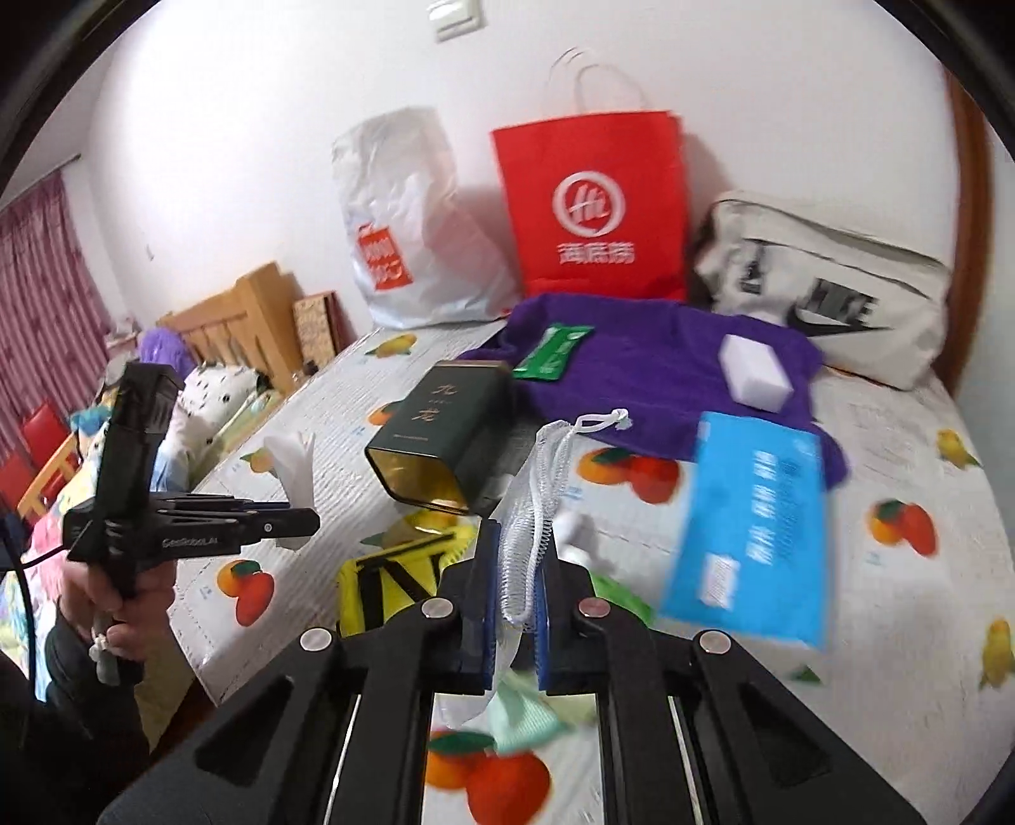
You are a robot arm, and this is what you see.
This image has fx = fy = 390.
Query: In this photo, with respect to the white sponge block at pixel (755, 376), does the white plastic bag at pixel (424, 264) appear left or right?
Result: Left
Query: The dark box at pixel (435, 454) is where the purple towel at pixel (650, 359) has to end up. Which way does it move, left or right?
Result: Left
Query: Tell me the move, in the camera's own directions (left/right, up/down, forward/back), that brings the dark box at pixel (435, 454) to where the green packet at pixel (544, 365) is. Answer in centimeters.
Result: 8.5 cm to the right, 8.7 cm up, 16.0 cm forward
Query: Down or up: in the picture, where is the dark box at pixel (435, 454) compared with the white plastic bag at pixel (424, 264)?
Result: Down
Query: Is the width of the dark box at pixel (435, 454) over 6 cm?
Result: Yep
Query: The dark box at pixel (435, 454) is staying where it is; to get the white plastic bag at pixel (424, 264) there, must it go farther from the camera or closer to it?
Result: Closer
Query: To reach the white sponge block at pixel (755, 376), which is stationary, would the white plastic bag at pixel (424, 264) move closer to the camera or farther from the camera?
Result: Closer
